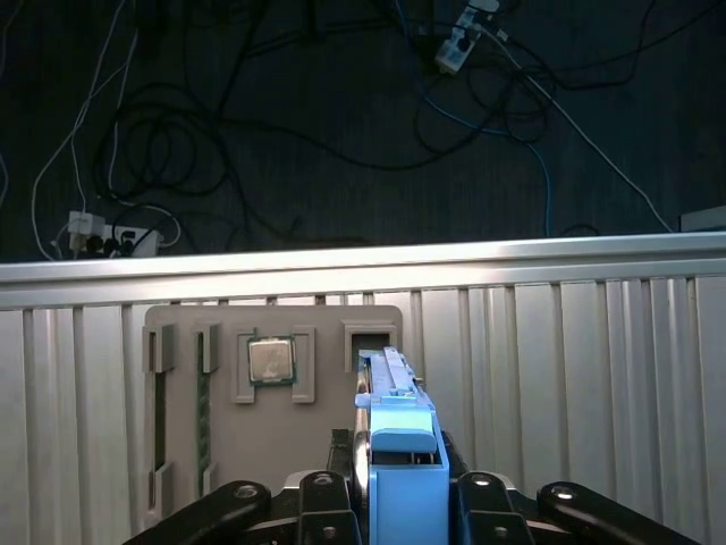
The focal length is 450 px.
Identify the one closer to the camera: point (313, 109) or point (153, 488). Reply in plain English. Point (153, 488) is closest.
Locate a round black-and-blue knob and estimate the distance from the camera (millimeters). I can't tell, because I don't see any round black-and-blue knob.
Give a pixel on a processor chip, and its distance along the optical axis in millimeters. (270, 361), 349 mm
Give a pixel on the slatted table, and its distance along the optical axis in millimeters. (590, 376), 376 mm
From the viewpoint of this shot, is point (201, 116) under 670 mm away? no
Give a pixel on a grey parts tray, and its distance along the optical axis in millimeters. (273, 455), 358 mm
